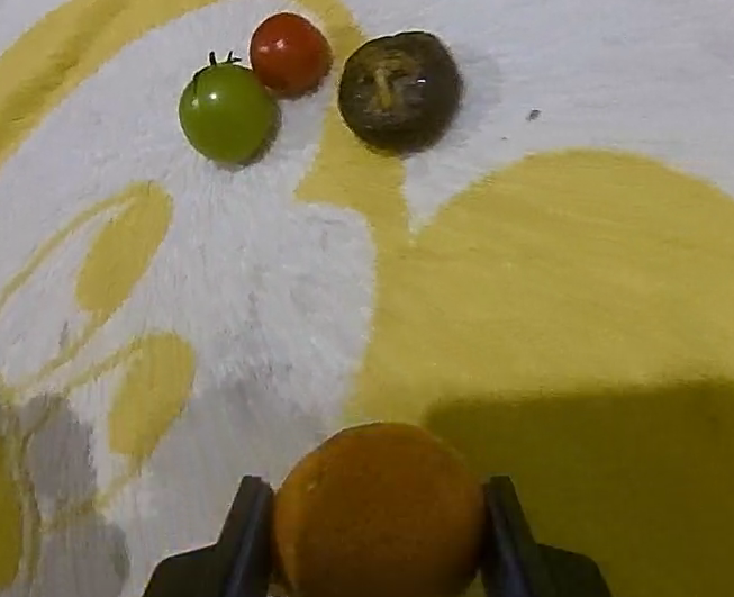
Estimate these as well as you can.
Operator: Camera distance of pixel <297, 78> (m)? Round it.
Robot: approximately 0.23 m
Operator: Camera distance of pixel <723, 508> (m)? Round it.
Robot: approximately 0.15 m
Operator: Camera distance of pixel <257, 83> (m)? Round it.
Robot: approximately 0.23 m
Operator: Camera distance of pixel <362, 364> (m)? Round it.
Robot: approximately 0.20 m
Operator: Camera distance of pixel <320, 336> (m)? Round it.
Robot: approximately 0.21 m
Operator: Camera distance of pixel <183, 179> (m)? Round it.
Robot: approximately 0.25 m
